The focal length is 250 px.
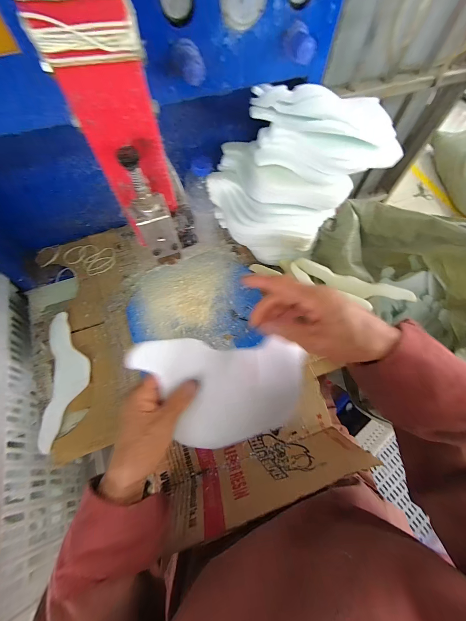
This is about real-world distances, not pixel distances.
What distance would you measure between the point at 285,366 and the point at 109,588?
29.4 centimetres

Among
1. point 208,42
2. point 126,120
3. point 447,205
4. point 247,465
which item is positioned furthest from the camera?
point 447,205

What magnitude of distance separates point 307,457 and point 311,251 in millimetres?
429

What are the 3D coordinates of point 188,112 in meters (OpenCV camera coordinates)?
(-0.088, -0.395, 0.501)

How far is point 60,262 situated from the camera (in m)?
0.609

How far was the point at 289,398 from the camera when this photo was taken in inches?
14.05

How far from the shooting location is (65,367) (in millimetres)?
492

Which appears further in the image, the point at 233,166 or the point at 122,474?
the point at 233,166

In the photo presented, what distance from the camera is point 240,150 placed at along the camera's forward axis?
45.8cm

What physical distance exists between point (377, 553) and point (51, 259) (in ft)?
2.511

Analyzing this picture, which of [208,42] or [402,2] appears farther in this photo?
[402,2]

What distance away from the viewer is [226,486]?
0.410m

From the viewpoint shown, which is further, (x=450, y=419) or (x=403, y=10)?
(x=403, y=10)

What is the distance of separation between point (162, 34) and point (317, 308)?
38.2cm

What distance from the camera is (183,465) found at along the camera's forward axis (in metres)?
0.465

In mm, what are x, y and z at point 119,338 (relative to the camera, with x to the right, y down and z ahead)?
(-239, 59, 528)

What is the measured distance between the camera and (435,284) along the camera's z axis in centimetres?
82.5

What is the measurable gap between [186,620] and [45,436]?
37.5 centimetres

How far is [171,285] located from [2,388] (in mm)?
350

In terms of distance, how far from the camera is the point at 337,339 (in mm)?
250

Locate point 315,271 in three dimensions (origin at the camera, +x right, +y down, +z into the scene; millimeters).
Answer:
(183, -88, 560)

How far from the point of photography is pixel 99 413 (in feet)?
1.570

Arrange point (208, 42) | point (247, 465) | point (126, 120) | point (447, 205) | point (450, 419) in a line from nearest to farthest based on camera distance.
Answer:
point (126, 120) < point (450, 419) < point (208, 42) < point (247, 465) < point (447, 205)
